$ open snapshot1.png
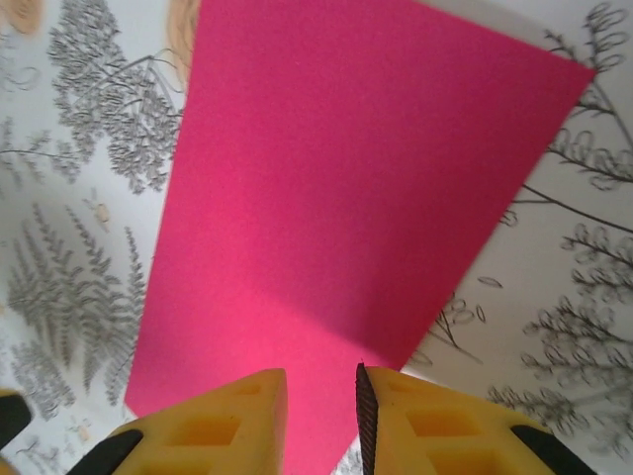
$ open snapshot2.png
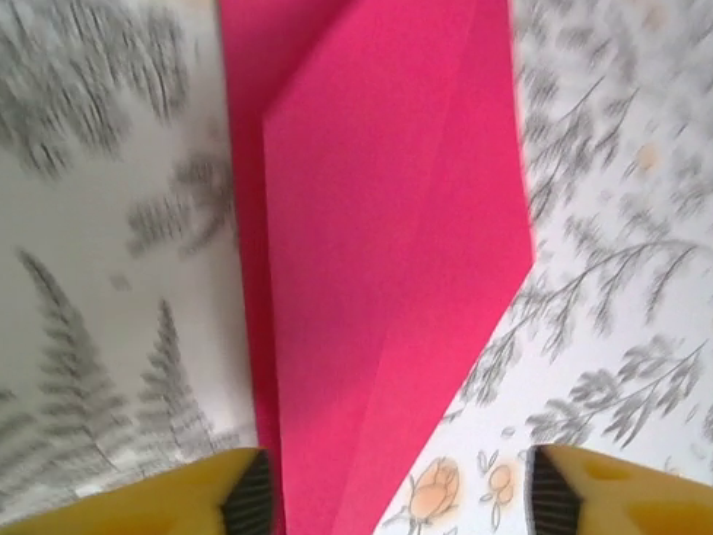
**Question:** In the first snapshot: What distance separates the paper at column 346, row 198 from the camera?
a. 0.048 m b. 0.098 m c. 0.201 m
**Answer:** b

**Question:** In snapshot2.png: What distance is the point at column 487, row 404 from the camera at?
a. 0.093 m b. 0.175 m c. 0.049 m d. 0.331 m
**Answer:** b

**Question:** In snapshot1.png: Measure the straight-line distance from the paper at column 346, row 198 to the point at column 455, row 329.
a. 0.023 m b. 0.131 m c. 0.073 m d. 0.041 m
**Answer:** d

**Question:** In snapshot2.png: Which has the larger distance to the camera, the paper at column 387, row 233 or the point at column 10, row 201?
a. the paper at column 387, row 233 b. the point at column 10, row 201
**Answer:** a

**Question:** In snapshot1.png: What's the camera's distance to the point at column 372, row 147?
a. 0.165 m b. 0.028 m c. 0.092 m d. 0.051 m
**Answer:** c

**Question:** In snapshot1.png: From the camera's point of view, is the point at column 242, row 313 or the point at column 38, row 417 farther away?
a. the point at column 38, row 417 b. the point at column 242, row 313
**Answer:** a

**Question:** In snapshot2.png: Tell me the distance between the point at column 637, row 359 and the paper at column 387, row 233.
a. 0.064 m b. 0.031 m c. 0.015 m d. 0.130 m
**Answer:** d

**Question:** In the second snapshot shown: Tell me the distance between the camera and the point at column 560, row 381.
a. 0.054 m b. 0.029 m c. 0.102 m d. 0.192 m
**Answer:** d

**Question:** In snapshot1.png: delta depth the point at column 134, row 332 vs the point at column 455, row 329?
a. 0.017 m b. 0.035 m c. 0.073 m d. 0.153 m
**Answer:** c

